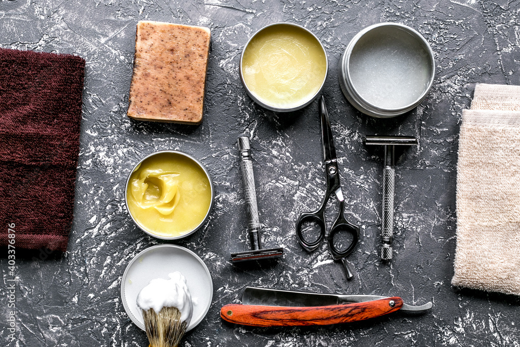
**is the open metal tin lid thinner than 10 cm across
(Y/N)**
Y

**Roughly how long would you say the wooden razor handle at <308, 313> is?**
14.7 cm

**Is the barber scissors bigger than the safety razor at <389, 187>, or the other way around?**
The barber scissors

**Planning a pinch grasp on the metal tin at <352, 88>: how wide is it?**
7.5 cm

